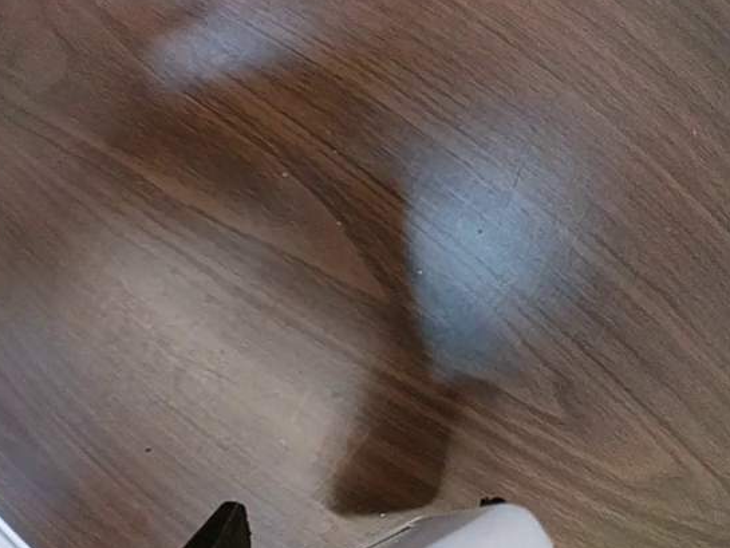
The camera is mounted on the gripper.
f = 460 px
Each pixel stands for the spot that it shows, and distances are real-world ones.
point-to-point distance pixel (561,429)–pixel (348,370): 8.6 centimeters
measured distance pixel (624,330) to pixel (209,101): 18.1 centimeters
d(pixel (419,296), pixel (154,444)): 13.3 centimeters
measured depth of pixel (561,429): 15.7 centimeters
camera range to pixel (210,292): 16.9 centimeters
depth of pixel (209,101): 16.2 centimeters
